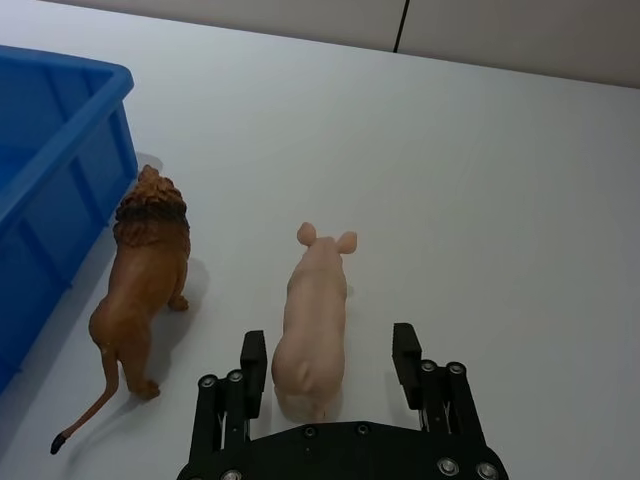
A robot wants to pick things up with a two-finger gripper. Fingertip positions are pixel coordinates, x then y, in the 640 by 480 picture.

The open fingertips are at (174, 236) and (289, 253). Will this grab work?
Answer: No

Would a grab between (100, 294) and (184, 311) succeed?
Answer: Yes

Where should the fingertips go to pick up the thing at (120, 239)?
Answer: [[93, 304], [193, 317]]

